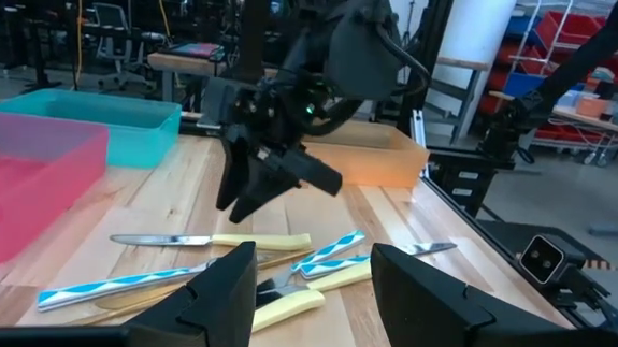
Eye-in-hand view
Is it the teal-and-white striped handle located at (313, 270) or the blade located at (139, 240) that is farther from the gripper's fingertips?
the blade
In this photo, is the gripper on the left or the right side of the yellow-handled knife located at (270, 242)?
right
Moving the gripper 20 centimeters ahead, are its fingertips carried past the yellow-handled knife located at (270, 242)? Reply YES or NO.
NO
